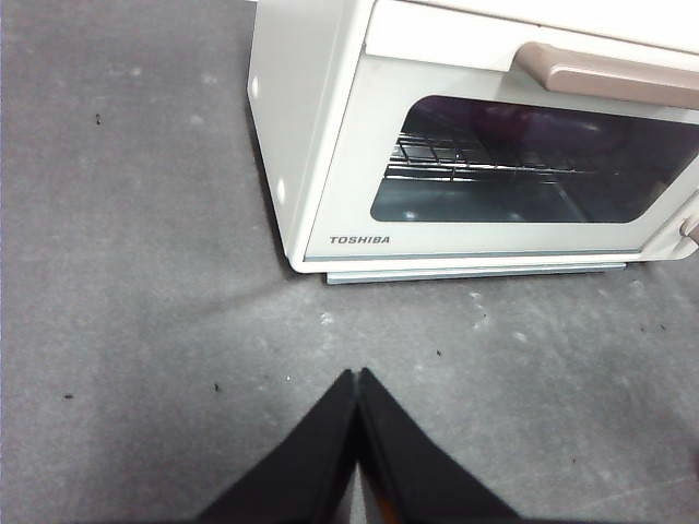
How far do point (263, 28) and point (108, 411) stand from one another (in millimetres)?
277

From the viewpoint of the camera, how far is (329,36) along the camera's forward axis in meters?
0.230

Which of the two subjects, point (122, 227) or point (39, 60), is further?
point (39, 60)

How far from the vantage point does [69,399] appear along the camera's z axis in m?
0.257

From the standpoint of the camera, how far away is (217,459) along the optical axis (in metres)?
0.257

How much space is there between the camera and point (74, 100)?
0.417 meters

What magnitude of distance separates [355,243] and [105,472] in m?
0.184

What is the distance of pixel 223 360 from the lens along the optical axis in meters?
0.294

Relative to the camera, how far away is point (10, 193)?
335 millimetres

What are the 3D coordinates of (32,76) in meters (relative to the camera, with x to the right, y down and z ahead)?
(-0.278, -0.159, 0.424)

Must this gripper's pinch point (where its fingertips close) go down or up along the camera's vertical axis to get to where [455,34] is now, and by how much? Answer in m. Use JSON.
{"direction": "up", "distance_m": 0.131}

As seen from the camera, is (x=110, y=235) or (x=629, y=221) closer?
(x=110, y=235)

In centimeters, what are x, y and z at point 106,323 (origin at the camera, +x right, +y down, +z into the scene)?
(-14.7, 3.6, 29.1)

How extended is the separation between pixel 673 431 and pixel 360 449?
13.23 inches

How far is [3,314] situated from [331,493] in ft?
0.892

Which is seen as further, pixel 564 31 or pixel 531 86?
pixel 531 86

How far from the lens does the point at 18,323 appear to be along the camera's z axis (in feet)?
0.908

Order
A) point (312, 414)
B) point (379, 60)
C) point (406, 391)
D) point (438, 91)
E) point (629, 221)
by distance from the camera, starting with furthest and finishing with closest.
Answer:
point (629, 221), point (406, 391), point (438, 91), point (379, 60), point (312, 414)

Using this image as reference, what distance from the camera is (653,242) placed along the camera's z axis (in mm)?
416

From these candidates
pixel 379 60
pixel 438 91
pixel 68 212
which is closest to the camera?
pixel 379 60

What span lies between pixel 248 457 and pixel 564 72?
241 mm

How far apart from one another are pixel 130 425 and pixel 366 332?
15.1 cm

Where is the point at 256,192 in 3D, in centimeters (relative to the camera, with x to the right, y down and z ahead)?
(-8.2, -5.7, 40.1)

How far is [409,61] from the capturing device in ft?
0.748

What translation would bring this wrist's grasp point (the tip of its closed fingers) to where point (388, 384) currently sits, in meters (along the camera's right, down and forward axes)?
(0.018, 0.048, 0.190)

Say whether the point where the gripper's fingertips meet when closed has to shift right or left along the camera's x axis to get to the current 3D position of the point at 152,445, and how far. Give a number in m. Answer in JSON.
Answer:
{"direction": "left", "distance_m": 0.105}

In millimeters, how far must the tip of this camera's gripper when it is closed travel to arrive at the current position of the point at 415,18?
162
